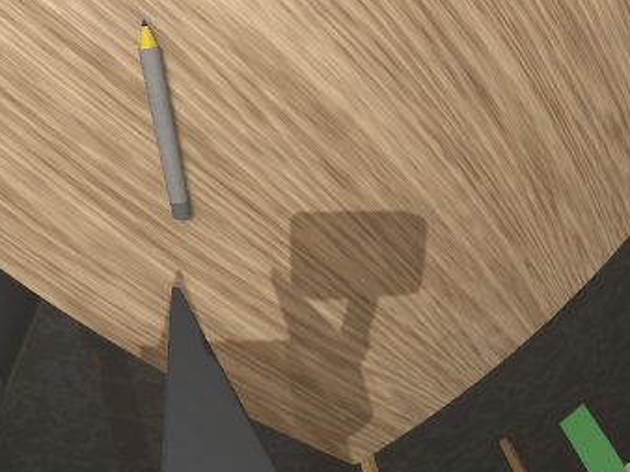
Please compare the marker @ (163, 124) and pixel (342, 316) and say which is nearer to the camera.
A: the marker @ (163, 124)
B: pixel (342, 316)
A
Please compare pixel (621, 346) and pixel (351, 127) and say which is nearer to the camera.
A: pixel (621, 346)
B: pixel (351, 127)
B
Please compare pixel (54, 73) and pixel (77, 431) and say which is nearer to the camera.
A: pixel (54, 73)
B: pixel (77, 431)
A
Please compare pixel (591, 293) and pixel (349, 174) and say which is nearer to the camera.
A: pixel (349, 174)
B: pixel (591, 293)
A
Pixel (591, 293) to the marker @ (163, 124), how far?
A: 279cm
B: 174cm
B
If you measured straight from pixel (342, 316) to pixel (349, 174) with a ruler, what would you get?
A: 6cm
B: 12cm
B
